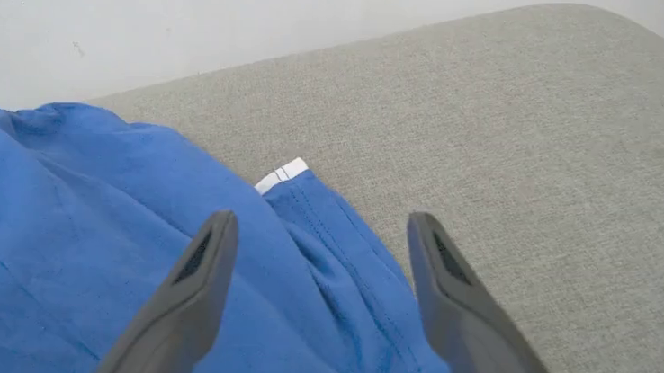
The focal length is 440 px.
Query: Tell me the distance from the viewpoint to the surface at (650, 102). Report lengths in meters.
Result: 0.305 m
Query: What's the distance to the surface at (217, 283) from the camera position? Report lengths in meters.
Result: 0.088 m
Query: What depth does the camera see the surface at (265, 94) at? Report lengths in meters.
Result: 0.355 m
